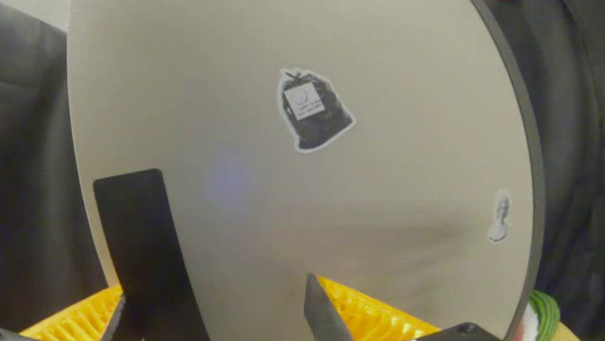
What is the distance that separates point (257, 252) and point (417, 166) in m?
0.101

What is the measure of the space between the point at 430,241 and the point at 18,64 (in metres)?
0.993

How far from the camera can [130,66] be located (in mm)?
140

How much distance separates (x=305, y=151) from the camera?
154 millimetres

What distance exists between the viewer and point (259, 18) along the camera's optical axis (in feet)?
0.517

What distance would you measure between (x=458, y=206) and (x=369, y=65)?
0.108 metres

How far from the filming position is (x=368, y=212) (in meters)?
0.157

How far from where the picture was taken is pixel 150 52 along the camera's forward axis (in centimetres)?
14.3

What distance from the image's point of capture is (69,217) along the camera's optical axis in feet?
2.211

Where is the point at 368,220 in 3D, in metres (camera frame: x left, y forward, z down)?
(-0.035, 0.156, 0.030)

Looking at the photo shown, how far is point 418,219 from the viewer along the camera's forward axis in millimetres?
162

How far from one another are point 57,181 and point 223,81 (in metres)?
0.816

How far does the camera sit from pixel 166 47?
0.146 m

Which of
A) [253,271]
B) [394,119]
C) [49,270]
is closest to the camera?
[253,271]

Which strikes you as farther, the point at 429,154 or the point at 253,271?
the point at 429,154

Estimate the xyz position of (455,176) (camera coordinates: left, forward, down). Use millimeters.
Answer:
(-94, 170, 5)

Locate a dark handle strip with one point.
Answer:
(160,277)

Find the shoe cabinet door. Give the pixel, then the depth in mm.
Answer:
[230,53], 152 mm

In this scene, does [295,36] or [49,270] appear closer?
[295,36]
